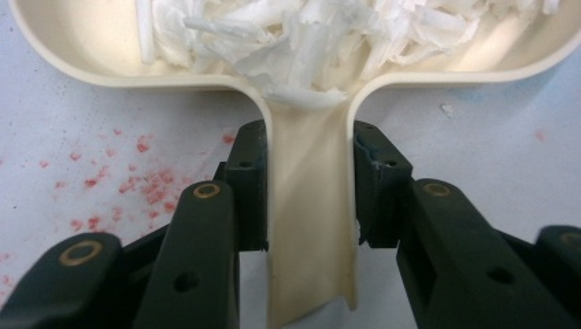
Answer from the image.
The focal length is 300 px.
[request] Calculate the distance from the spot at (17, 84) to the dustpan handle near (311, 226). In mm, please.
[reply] 121 millimetres
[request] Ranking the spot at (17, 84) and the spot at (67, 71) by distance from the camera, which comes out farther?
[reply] the spot at (17, 84)
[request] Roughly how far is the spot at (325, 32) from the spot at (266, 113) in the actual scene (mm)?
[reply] 30 millimetres
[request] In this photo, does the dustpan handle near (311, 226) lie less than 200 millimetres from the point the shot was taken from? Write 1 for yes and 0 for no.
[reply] 1
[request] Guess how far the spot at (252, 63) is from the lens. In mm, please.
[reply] 88 millimetres
